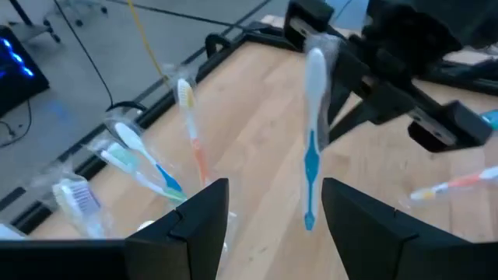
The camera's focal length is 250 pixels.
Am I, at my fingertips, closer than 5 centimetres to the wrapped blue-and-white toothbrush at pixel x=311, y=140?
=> No
